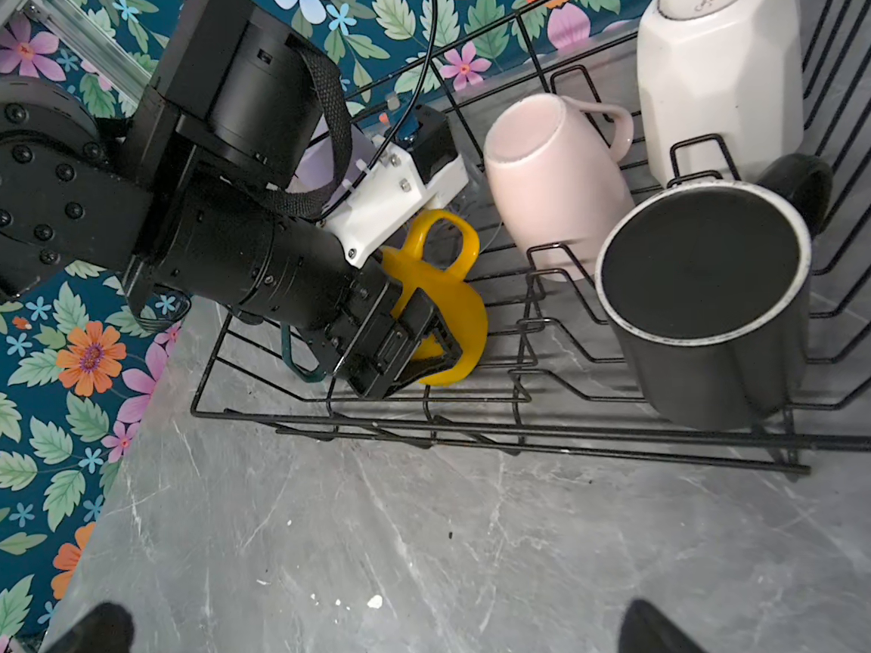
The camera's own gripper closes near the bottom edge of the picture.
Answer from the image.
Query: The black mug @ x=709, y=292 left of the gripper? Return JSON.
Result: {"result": false}
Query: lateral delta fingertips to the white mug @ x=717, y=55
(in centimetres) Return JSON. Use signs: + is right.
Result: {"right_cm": 18.1}
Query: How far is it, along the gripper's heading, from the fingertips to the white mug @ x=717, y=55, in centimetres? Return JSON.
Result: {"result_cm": 22.9}
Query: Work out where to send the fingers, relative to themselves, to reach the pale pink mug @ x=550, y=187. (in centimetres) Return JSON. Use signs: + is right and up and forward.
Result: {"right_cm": 11.4, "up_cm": 2.4, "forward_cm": 25.0}
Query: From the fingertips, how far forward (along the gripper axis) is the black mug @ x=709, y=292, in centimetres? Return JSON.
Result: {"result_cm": 13.6}
